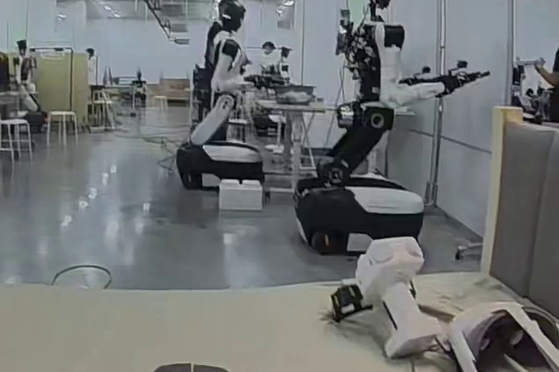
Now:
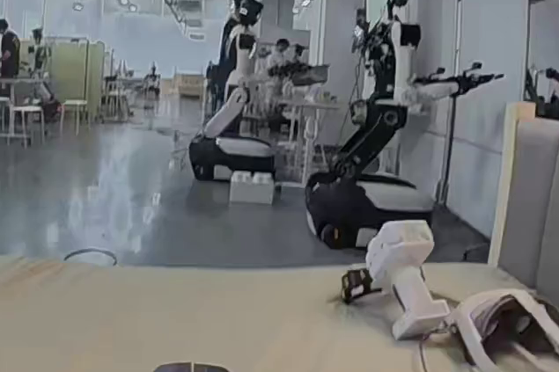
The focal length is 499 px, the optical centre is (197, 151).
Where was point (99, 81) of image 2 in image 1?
[84, 90]
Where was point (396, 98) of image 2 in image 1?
[382, 100]
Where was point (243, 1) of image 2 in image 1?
[225, 6]
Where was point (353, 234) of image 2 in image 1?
[343, 239]
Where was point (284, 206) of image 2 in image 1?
[274, 212]
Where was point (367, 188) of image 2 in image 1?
[356, 192]
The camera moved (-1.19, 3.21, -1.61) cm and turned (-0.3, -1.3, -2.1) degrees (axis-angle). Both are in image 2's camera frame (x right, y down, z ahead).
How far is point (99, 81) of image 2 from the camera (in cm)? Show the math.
Same point in image 1: (84, 90)
Lens distortion: small
With the camera's turn undone = (84, 90) rotated by (0.3, 1.3, 2.1) degrees = (98, 84)
Disparity in y = 84 − 81 = 3 px, too small to triangulate
Depth by eye ≈ 653.6 cm
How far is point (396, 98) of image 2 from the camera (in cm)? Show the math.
Same point in image 1: (382, 100)
Lens distortion: too large to triangulate
Depth by eye ≈ 242.5 cm
